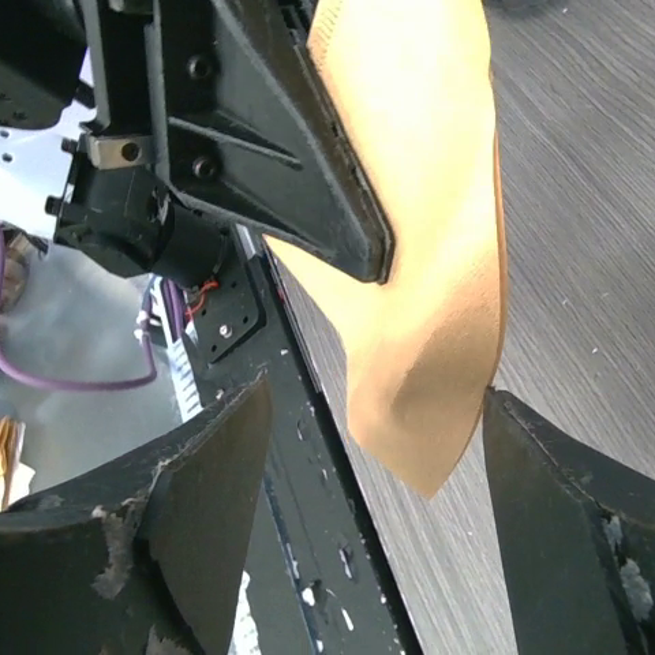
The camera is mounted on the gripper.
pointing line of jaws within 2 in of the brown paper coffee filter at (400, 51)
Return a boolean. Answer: False
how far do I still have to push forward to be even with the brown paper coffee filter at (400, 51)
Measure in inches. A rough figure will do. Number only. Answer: 2
